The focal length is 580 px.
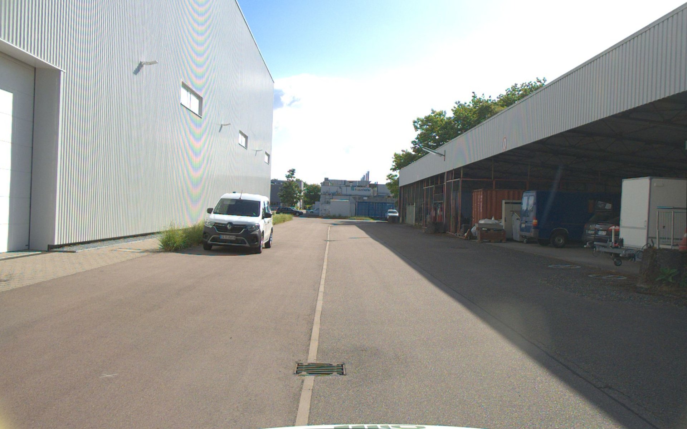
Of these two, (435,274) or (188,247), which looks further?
(188,247)

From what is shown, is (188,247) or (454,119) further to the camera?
(454,119)

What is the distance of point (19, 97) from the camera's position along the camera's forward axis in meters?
13.9

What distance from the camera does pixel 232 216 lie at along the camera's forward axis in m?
18.0

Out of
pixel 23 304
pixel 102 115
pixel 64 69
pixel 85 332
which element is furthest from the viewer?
pixel 102 115

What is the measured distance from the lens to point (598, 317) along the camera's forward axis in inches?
321

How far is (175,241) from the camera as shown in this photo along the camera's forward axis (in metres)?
16.7

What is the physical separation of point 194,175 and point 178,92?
4.66 m

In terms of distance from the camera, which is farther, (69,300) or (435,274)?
(435,274)

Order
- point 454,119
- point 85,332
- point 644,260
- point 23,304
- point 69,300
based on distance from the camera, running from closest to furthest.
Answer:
point 85,332
point 23,304
point 69,300
point 644,260
point 454,119

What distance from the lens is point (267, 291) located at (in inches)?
417

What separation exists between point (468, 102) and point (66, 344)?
75993 millimetres

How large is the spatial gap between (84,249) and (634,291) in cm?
1331

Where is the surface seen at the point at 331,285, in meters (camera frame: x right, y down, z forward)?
(-0.36, 1.46, 11.90)

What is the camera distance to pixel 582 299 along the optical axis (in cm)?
991

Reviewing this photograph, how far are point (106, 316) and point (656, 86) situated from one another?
40.4ft

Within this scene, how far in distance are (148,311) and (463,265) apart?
9721 millimetres

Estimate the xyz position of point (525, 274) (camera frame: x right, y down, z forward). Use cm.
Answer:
(421, 144, 1379)

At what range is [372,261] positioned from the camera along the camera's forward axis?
56.1 ft

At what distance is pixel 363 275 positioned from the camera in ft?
44.3

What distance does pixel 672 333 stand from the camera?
717 cm

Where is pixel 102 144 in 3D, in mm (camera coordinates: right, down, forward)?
(-7393, -1891, 17340)

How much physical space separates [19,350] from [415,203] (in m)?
49.4
